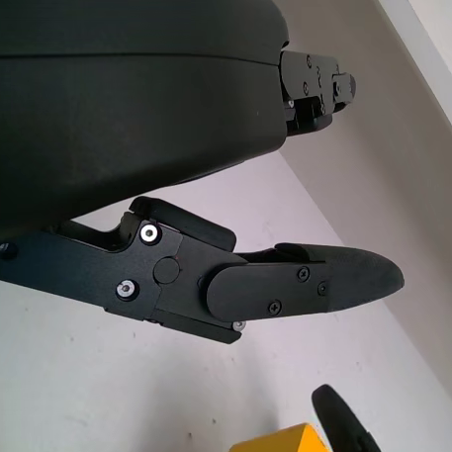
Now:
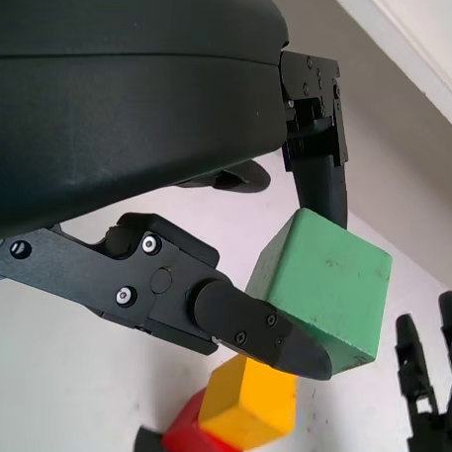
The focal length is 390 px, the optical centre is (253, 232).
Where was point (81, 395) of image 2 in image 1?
[46, 412]
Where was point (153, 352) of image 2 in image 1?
[154, 393]
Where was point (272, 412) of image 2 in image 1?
out of view
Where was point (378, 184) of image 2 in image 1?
[418, 307]
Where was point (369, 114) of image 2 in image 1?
[429, 230]
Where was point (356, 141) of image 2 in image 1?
[408, 254]
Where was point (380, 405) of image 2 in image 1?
out of view
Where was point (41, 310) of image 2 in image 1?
hidden
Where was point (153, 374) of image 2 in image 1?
[145, 422]
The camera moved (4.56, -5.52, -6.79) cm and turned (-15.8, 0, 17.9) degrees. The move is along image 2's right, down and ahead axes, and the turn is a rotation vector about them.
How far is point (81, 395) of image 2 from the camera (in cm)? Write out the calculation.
Match in image 1: (46, 412)
Lens distortion: small
With the camera's turn undone = (46, 412) rotated by (15.8, 0, -17.9) degrees = (110, 343)
Shift in y = 343 - 395 = -52 px
Pixels from centre = 343 - 232 = 111 px
Depth = (focal length × move down - pixels from centre × move ahead) / shift = (390 × (-5.52) - 111 × (-6.79)) / (-52) = (-2152.8 - (-753.69)) / (-52) = -1399.11 / (-52) = 26.9 cm
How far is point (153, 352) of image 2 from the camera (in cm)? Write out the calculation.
Match in image 1: (154, 393)
Lens distortion: small
With the camera's turn undone = (154, 393) rotated by (15.8, 0, -17.9) degrees = (196, 299)
Shift in y = 299 - 352 = -53 px
Pixels from centre = 299 - 232 = 67 px
Depth = (focal length × move down - pixels from centre × move ahead) / shift = (390 × (-5.52) - 67 × (-6.79)) / (-53) = (-2152.8 - (-454.93)) / (-53) = -1697.87 / (-53) = 32.0 cm
